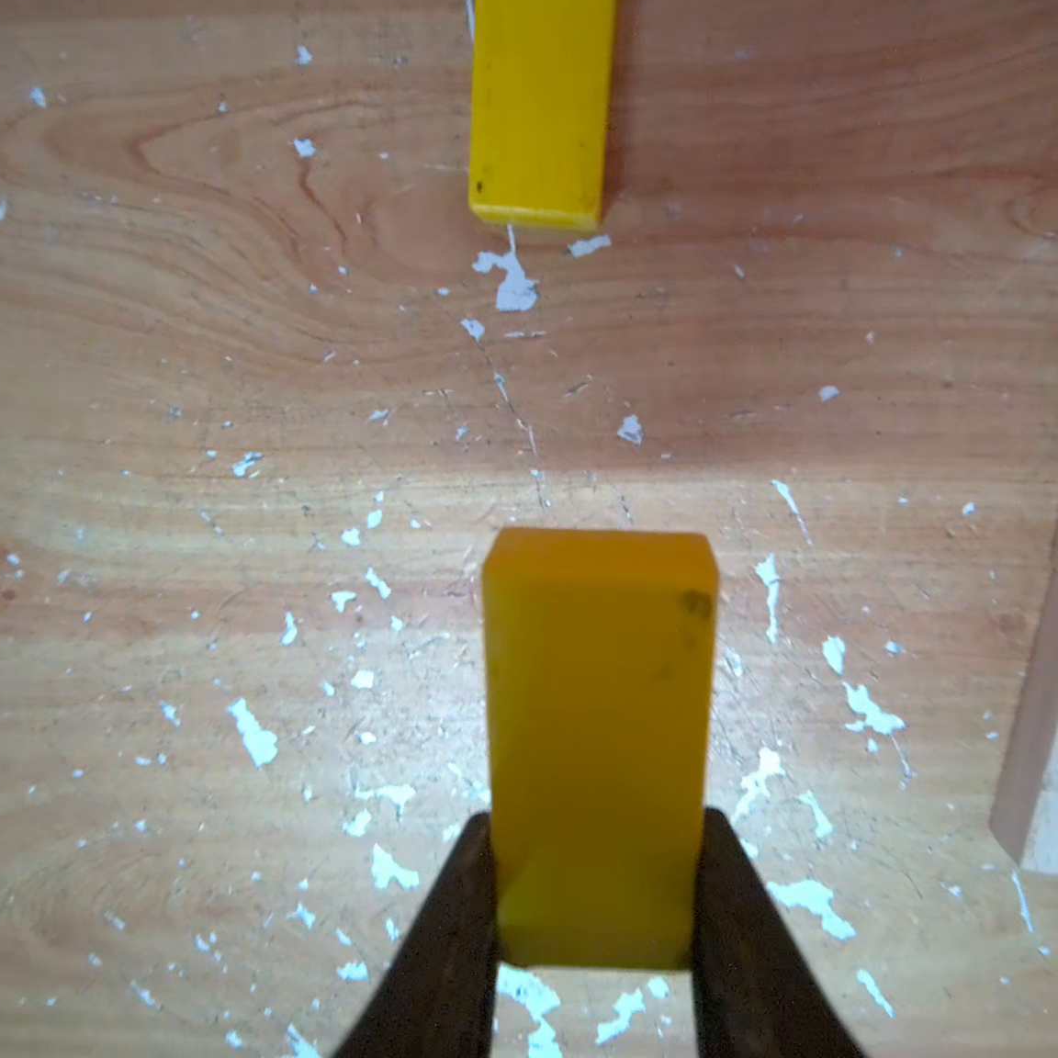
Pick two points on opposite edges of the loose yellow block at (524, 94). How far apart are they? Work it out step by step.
Physical size: about 3.0 cm
Opposite edges: (471, 94), (611, 94)
Size in pixels = 611 - 471 = 140 px
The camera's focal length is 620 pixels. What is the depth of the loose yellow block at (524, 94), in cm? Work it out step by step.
Depth = focal length * physical size / size in pixels = 620 * 3.0 / 140 = 13.3 cm
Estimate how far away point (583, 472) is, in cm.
16.1
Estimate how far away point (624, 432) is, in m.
0.16
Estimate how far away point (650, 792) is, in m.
0.08
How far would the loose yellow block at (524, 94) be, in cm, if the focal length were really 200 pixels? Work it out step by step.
Depth = focal length * physical size / size in pixels = 200 * 3.0 / 140 = 4.3 cm
